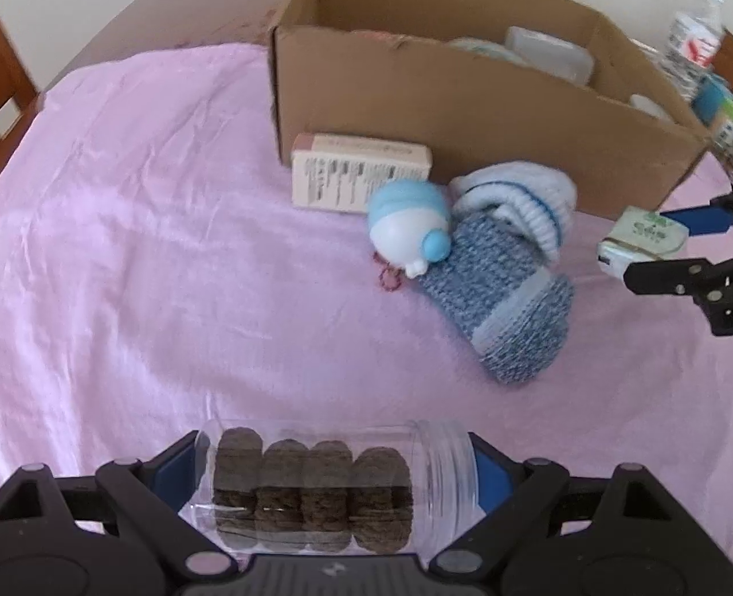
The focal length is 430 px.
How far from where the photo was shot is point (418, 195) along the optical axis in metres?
0.218

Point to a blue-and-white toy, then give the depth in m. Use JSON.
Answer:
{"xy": [411, 226], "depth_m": 0.214}

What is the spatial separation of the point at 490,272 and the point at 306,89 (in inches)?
5.59

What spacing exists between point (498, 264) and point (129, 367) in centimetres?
19.3

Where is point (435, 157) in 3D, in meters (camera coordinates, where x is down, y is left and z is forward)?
(-0.090, -0.045, 0.261)

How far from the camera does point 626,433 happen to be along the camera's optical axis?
20.6 centimetres

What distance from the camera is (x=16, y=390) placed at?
0.175 m

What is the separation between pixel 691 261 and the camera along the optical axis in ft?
0.533

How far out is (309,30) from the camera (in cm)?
18.8

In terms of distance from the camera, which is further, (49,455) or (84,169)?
(84,169)

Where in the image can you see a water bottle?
[694,31]

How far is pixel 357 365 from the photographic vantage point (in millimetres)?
211

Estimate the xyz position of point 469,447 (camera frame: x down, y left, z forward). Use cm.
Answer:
(4.5, -3.2, 12.3)

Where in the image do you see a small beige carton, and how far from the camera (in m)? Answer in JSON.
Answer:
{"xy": [359, 178], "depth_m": 0.242}

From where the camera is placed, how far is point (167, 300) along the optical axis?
218 mm

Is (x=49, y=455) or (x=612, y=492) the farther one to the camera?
(x=49, y=455)

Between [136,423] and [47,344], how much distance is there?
79 millimetres

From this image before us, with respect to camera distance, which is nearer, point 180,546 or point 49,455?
point 180,546

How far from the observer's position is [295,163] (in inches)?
9.25

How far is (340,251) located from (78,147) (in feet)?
0.796
